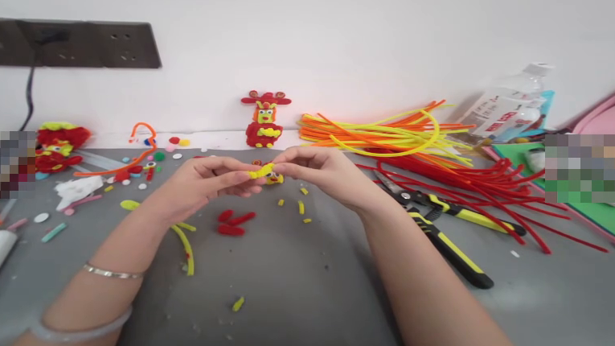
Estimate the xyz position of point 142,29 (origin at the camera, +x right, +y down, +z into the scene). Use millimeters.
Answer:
(-216, -248, 253)

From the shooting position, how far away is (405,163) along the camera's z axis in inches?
17.75

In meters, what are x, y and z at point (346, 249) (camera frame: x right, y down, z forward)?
(0.042, 0.117, 0.355)

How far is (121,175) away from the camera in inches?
13.72

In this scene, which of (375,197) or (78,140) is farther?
(78,140)

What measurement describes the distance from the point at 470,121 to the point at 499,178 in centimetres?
14.0

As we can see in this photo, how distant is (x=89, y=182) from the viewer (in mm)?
316

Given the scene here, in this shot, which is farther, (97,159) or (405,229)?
(97,159)

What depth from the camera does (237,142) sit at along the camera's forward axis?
0.459 meters

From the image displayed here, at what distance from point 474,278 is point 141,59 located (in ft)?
1.802

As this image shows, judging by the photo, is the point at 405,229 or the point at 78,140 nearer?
the point at 405,229

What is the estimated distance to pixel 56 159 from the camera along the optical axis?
1.077 feet

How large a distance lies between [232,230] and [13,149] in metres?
0.437

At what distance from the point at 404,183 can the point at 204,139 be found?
1.166ft

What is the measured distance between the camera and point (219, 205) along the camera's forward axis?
35.4 centimetres

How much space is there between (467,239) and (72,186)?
0.534 m

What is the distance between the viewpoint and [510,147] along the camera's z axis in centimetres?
56.8

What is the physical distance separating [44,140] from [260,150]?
364mm

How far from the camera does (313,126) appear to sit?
484 mm

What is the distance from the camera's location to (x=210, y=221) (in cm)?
33.5

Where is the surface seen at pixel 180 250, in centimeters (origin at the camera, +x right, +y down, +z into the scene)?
(-15.1, 11.9, 30.6)
